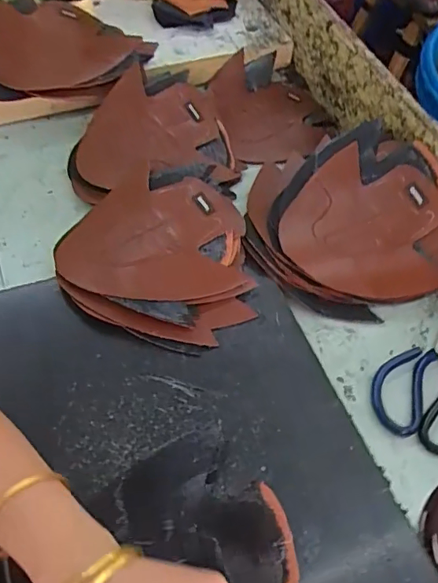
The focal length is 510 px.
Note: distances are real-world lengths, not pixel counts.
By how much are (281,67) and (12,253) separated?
476mm

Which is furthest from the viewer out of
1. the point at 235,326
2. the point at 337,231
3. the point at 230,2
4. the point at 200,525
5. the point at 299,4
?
the point at 230,2

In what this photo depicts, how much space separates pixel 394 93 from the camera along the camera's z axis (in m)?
0.595

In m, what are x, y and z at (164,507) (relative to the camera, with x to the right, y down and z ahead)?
(-0.042, 0.167, 0.380)

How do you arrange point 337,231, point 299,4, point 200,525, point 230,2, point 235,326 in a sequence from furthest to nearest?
1. point 230,2
2. point 299,4
3. point 337,231
4. point 235,326
5. point 200,525

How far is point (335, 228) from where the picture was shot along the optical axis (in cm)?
55.0

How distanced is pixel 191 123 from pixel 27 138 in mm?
215

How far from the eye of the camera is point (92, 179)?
60.8 centimetres

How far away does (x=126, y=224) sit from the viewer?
20.97 inches

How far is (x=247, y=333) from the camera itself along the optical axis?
487mm

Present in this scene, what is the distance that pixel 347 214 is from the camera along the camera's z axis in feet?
1.819

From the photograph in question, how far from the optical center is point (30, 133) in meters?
0.676

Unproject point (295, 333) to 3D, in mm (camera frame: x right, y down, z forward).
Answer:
(74, 41, 492)

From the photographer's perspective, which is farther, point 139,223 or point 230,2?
point 230,2

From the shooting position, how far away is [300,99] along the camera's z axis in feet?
2.497

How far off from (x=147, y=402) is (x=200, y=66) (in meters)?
0.495

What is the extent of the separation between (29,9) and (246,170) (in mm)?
383

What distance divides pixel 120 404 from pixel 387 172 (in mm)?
388

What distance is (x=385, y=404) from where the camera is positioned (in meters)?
0.484

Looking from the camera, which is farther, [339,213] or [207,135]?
[207,135]

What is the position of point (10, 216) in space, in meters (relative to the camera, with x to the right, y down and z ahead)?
(-0.238, -0.085, 0.593)

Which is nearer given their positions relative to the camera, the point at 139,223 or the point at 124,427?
the point at 124,427

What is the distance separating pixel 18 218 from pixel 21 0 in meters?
0.359
